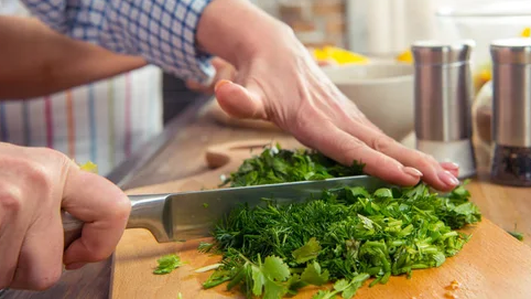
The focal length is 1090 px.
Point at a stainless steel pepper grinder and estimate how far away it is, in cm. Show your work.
Pixel: (523, 111)
Edges: (523, 39), (524, 185)
Span in the image = √((524 − 523)² + (185 − 39)²) = 146 px
True span ≈ 13.4 cm
Depth = focal length × true span / span in the image = 1090 × 13.4 / 146 = 100.0 cm
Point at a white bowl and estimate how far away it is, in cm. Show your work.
Pixel: (379, 93)
Edges: (324, 66), (413, 119)
Span in the image = √((413 − 324)² + (119 − 66)²) = 104 px
True span ≈ 11.0 cm
Depth = focal length × true span / span in the image = 1090 × 11.0 / 104 = 115.3 cm
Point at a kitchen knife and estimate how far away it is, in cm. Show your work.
Pixel: (212, 206)
Edges: (64, 231), (388, 184)
Span in the image = √((388 − 64)² + (231 − 184)²) = 327 px
True span ≈ 26.4 cm
Depth = focal length × true span / span in the image = 1090 × 26.4 / 327 = 88.0 cm
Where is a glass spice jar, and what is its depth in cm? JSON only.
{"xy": [487, 114], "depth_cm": 113.0}
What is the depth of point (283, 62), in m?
1.054
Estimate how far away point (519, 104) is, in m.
0.993
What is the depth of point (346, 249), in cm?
81.4
